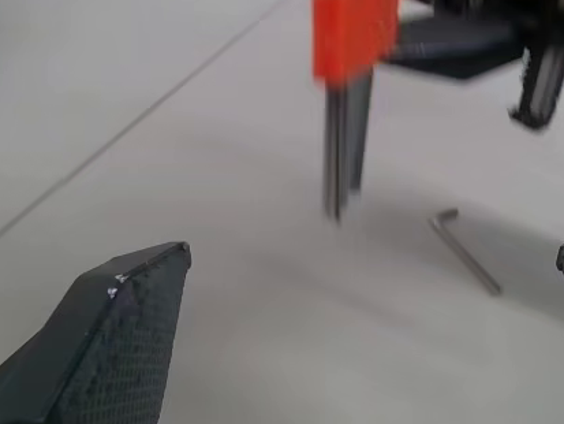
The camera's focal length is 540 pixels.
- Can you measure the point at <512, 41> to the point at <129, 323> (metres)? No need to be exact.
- 0.14 metres
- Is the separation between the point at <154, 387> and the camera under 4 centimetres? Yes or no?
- No
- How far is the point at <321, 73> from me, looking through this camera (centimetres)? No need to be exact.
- 9 centimetres
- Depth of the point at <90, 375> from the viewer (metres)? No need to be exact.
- 0.06 metres
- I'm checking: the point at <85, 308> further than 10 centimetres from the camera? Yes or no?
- No
